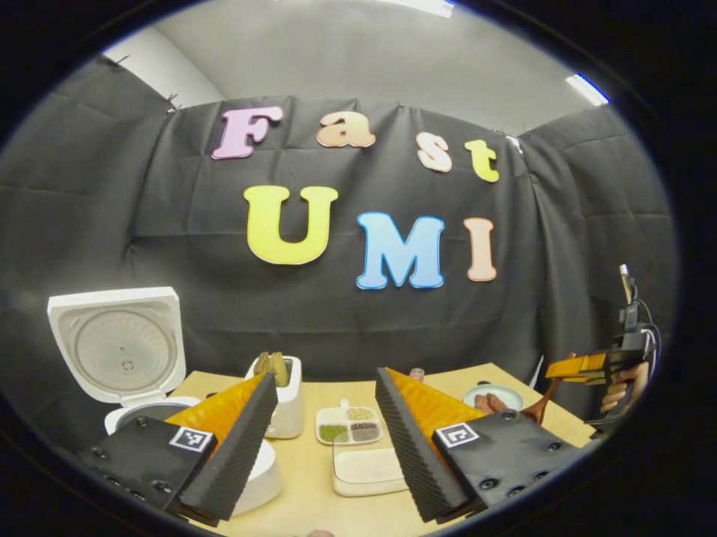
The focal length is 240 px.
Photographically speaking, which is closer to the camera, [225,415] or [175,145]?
[225,415]

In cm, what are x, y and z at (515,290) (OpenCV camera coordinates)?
(78.1, 11.6, 98.0)

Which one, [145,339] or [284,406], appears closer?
[145,339]

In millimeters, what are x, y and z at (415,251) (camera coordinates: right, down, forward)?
(232, -76, 938)

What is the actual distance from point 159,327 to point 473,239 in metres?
1.13

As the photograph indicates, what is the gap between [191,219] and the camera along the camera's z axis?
0.73 m

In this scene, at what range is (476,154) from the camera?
99.9cm

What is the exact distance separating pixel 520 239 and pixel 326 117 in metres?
1.13

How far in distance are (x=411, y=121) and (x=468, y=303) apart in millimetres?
1006

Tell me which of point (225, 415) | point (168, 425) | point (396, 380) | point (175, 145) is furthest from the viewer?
point (175, 145)

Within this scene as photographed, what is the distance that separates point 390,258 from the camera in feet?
3.01

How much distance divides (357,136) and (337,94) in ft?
1.12

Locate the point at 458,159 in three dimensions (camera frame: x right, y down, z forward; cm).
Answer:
(51.0, -59.8, 98.5)

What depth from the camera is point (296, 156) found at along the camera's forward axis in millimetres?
840

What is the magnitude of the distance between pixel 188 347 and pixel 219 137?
1034 millimetres

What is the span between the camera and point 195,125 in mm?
716

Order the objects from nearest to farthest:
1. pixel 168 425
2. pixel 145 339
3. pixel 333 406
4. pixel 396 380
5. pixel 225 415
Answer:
pixel 168 425, pixel 225 415, pixel 396 380, pixel 145 339, pixel 333 406

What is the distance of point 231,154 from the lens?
0.78 metres

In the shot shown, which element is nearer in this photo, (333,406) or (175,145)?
(333,406)

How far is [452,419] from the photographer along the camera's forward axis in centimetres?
8.1

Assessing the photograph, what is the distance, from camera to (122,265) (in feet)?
1.93

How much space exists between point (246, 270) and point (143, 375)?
0.58 metres

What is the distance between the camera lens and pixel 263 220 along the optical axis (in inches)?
31.58
